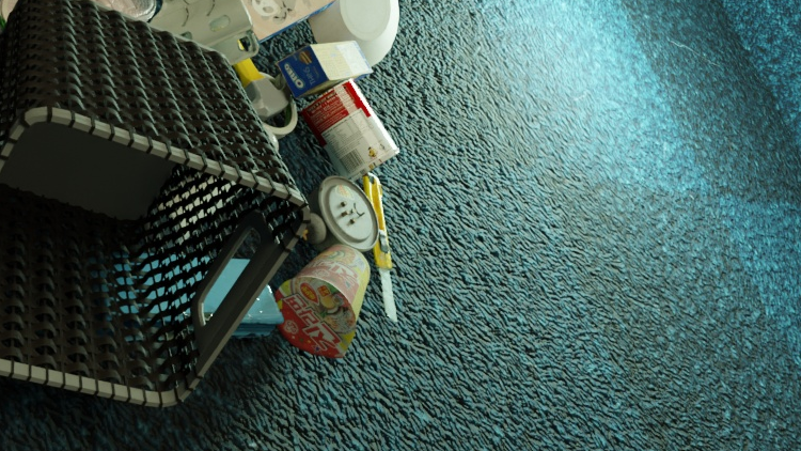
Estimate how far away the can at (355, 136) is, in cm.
130.9
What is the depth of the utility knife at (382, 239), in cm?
129.8
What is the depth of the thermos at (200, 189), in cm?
113.2
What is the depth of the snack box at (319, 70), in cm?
132.4
